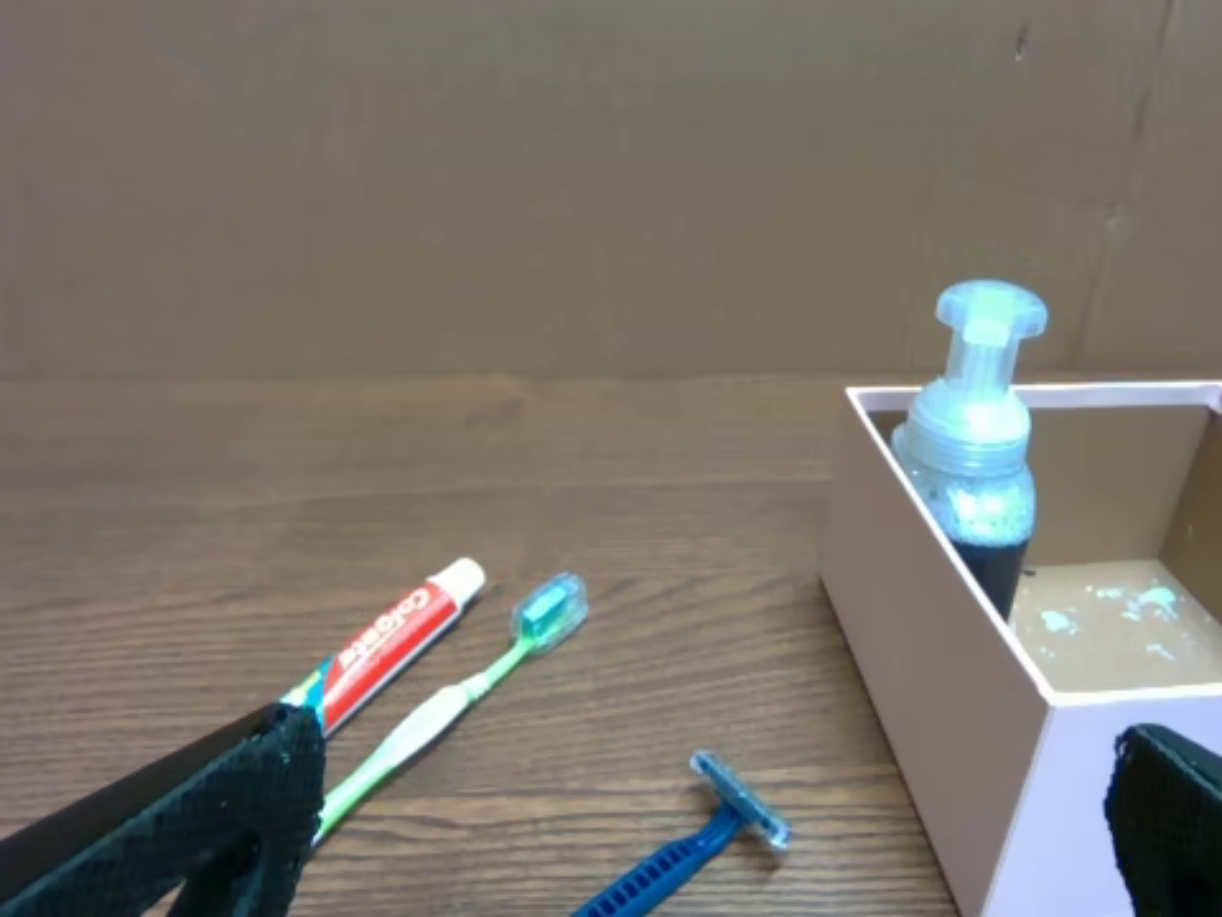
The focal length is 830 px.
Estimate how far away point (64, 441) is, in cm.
49.7
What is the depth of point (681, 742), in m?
0.315
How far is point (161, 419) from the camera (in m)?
0.528
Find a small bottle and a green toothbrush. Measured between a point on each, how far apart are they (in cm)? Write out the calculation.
Small bottle: pixel (961, 436), depth ≈ 27.8 cm
Green toothbrush: pixel (548, 612), depth ≈ 35.1 cm
Gap in the image plane ≈ 16.9 cm
Depth gap = 35.1 - 27.8 = 7.3 cm
Distance = √(gap in the image plane² + depth gap²) = √(16.9² + 7.3²) = 18.4 cm
